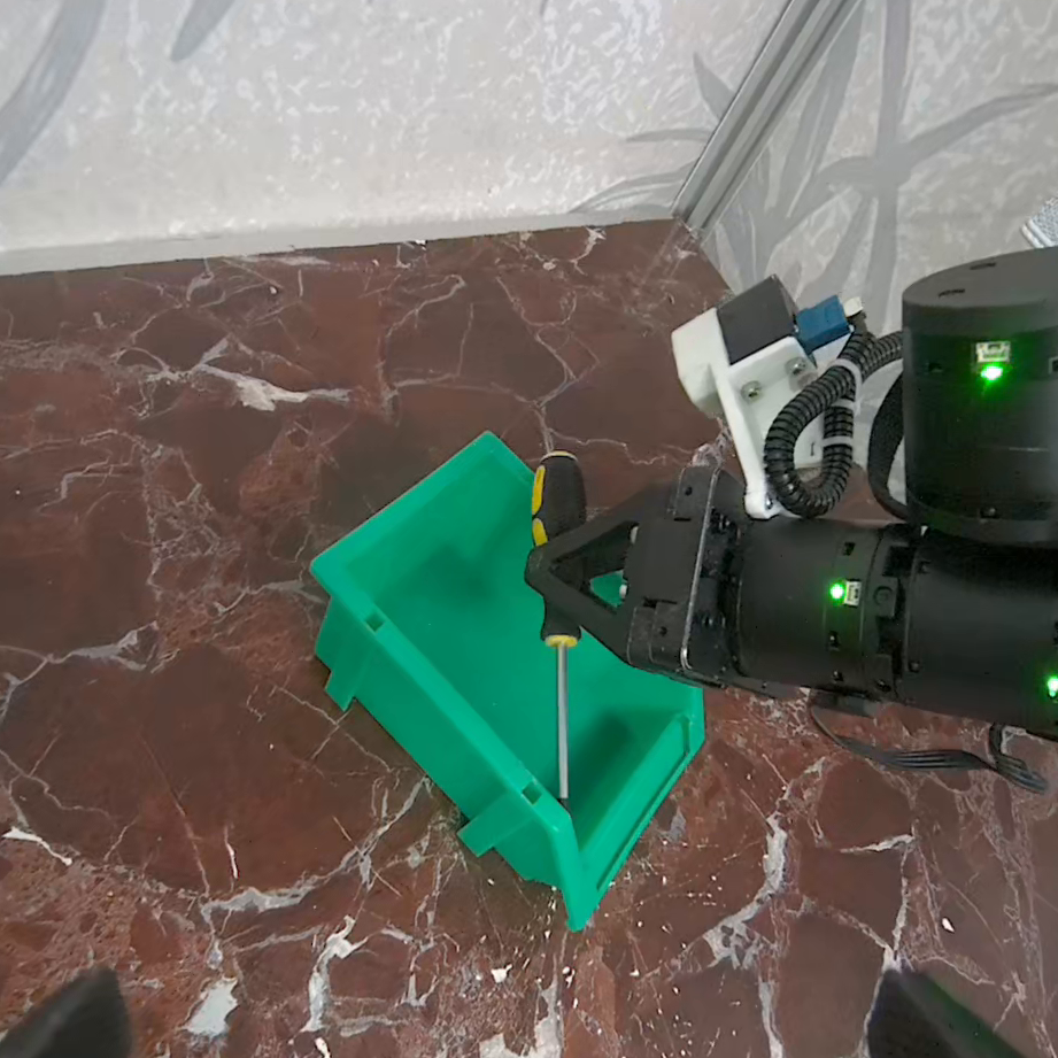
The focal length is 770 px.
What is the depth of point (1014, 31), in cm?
52.1
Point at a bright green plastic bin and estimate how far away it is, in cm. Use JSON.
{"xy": [475, 727], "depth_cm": 31.7}
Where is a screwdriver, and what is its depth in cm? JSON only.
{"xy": [558, 484], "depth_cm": 34.6}
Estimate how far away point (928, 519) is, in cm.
21.6
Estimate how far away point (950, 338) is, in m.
0.190
